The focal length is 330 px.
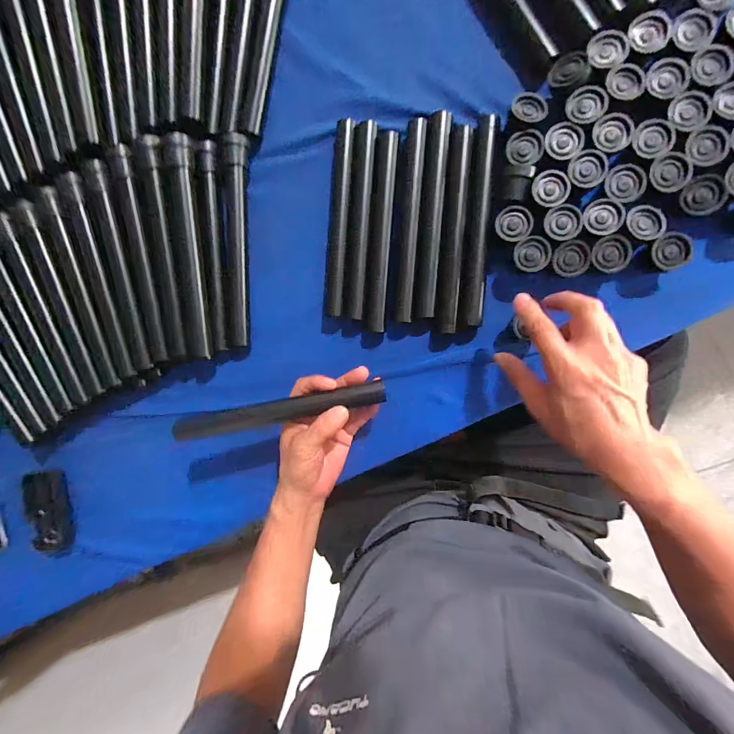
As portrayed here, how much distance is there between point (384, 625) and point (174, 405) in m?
0.37

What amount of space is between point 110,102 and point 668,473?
67.6 centimetres

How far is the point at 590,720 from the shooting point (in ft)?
0.56

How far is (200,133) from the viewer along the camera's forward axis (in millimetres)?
392

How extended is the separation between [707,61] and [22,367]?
0.81m

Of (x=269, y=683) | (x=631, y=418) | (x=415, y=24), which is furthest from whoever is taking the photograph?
(x=415, y=24)

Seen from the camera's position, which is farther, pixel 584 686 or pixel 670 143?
pixel 670 143

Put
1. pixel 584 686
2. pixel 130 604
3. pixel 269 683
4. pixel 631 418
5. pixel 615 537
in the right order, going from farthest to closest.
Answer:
pixel 130 604, pixel 615 537, pixel 269 683, pixel 631 418, pixel 584 686

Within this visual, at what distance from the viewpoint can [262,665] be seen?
12.19 inches

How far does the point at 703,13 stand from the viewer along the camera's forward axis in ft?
0.98

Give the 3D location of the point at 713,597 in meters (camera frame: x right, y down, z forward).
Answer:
(0.265, 0.176, 0.255)

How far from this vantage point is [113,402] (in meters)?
0.43

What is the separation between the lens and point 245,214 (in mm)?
417

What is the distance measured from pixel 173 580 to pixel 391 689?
51.44 inches

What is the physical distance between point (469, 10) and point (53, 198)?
1.718 feet

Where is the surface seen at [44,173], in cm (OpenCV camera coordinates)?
(-38.3, -23.0, 39.6)

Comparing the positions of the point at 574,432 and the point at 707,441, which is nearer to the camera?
the point at 574,432

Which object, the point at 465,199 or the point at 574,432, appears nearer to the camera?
the point at 574,432

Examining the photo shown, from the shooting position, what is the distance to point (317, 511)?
1.207ft

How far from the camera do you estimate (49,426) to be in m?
0.44

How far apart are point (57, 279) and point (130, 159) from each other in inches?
6.82

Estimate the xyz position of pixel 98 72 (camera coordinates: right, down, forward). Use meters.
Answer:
(-0.311, -0.341, 0.386)

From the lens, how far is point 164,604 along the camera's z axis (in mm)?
1122
